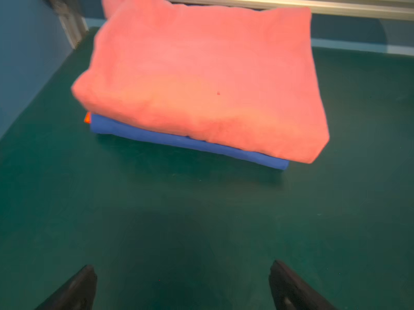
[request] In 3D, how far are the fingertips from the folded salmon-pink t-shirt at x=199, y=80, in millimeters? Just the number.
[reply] 140
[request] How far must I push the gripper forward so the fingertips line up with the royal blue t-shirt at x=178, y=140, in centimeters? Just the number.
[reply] 12.4
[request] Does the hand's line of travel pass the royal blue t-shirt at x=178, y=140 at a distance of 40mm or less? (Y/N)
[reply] Y.
